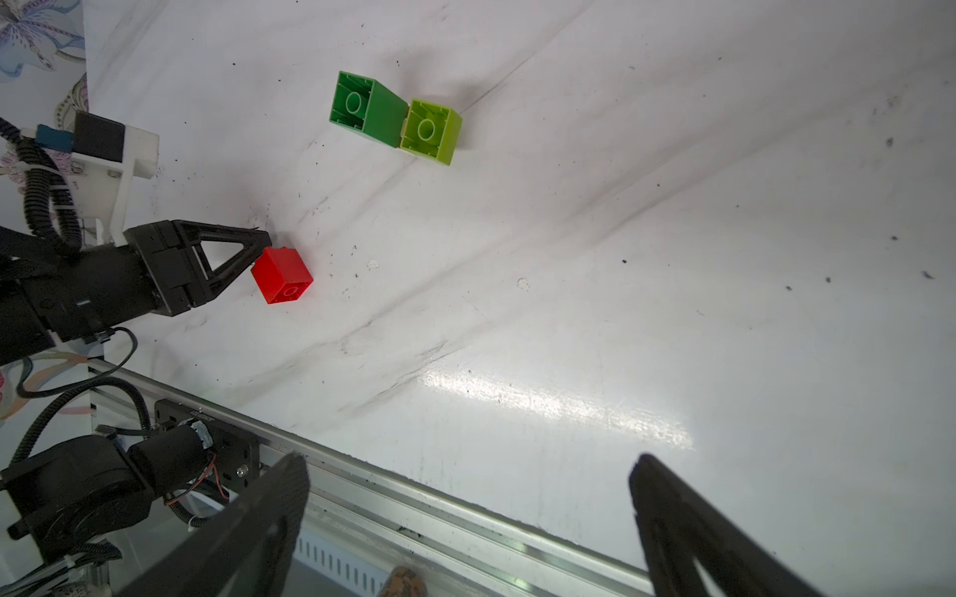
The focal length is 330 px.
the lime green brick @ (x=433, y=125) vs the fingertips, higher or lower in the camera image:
higher
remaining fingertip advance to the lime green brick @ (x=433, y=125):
18 cm
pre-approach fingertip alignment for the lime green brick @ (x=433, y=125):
2 cm to the left, 8 cm up
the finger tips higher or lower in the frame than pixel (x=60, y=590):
higher
